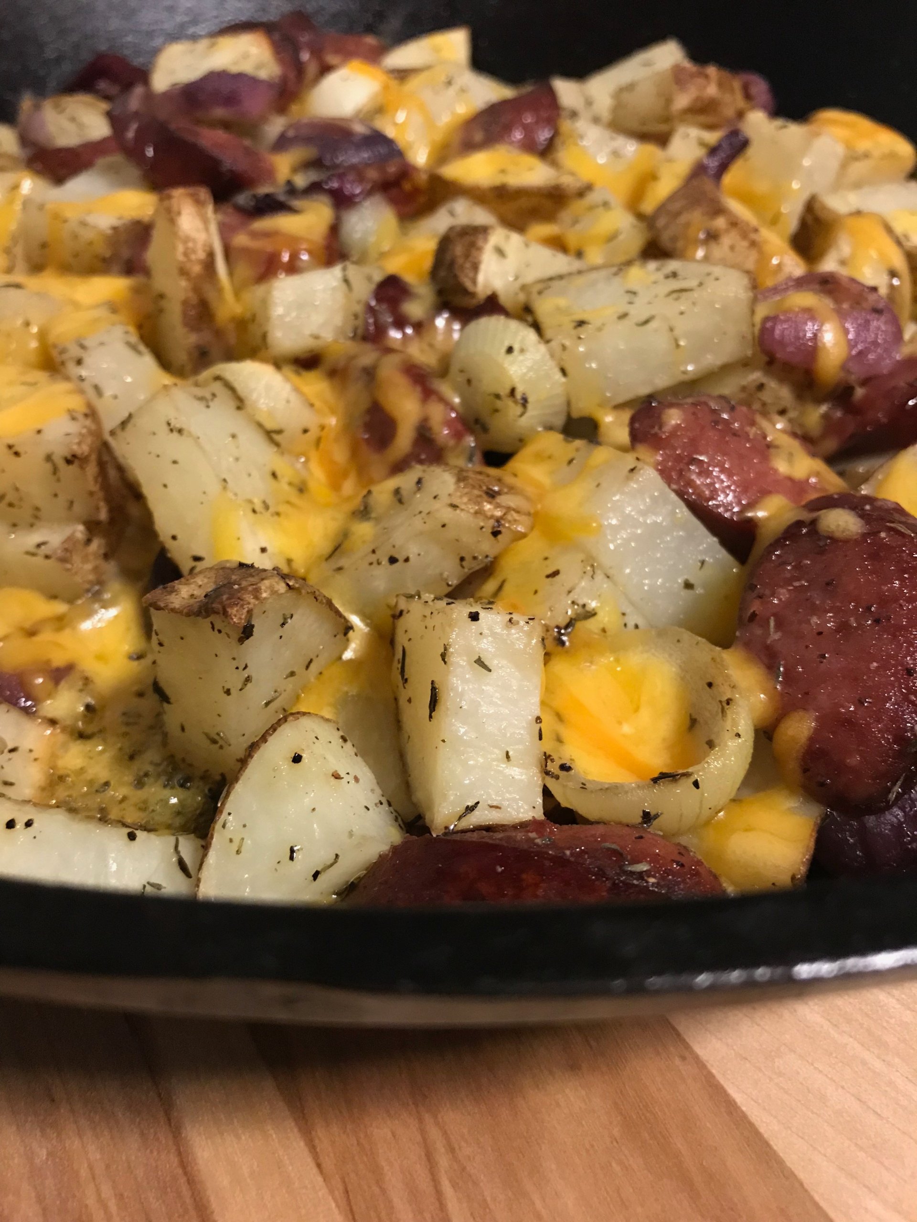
Any idea how wide the diced potato at (470, 712) is? -> 17 mm.
Measure longest side of the browned sausage at (535, 867). -> 39 mm.
How far does the camera sit from the diced potato at (470, 712)? -> 195 mm.
